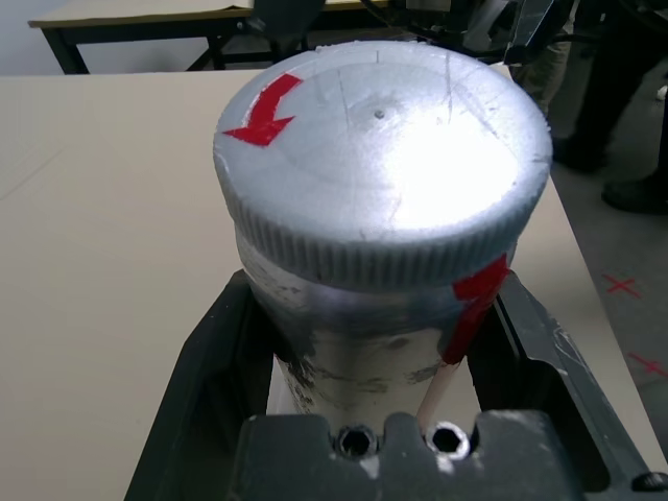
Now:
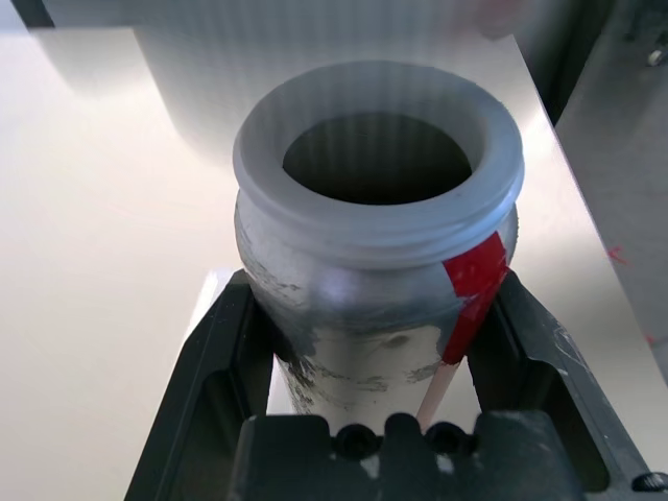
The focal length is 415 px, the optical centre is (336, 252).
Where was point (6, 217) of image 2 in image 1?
[30, 237]
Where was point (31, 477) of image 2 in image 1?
[39, 483]
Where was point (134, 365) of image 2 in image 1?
[141, 379]
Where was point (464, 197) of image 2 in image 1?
moved
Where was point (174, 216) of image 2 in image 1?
[186, 239]
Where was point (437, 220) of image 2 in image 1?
moved
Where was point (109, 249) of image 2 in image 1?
[123, 269]
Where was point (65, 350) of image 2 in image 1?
[77, 363]
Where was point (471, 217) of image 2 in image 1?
moved
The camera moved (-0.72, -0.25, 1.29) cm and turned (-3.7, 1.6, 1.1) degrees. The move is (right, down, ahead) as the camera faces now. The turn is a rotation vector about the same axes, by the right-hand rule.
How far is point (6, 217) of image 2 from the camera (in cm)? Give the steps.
Same point in image 1: (30, 237)
Lens distortion: small
With the camera's turn undone = (30, 237) rotated by (3.7, -1.6, -1.1) degrees = (10, 216)
Parallax in x = 10 - 6 = 4 px, too small to triangulate
Depth by eye ≈ 34.8 cm
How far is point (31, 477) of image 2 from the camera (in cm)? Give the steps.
Same point in image 1: (39, 483)
Lens distortion: small
With the camera's turn undone = (39, 483) rotated by (3.7, -1.6, -1.1) degrees = (36, 459)
Parallax in y = 459 - 477 = -18 px
Pixels from centre = 459 - 252 = 207 px
Depth = (focal length × move down - pixels from centre × move ahead) / parallax = (415 × (-0.25) - 207 × 1.29) / (-18) = (-103.75 - 267.03) / (-18) = -370.78 / (-18) = 20.6 cm
